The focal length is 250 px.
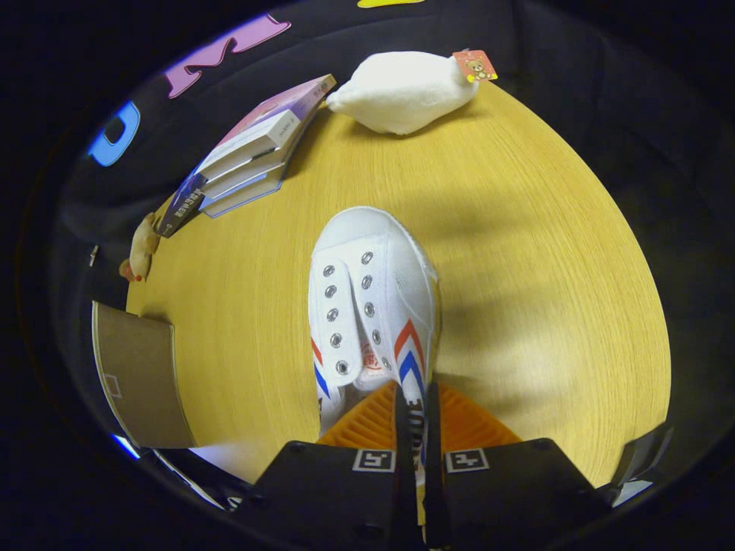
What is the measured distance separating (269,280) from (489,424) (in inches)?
9.76

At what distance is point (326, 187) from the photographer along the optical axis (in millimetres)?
283

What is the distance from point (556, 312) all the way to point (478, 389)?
0.083 m

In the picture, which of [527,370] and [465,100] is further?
[465,100]

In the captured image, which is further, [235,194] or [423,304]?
[235,194]

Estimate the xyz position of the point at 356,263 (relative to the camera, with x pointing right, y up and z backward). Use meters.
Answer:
(-0.007, 0.009, -0.162)

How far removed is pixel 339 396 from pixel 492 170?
10.15 inches

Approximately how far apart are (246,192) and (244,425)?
13.37 inches

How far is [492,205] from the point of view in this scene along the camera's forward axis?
192mm

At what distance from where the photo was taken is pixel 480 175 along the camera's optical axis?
0.690 ft

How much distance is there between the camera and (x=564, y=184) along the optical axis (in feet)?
0.558

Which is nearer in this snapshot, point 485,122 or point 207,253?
point 485,122

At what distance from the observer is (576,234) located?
0.492ft

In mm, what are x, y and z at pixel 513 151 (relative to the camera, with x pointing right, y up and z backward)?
(148, 159, -208)

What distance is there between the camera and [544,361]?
0.417 ft

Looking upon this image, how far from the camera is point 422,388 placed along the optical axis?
0.118 metres

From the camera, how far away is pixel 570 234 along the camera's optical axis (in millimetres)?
152
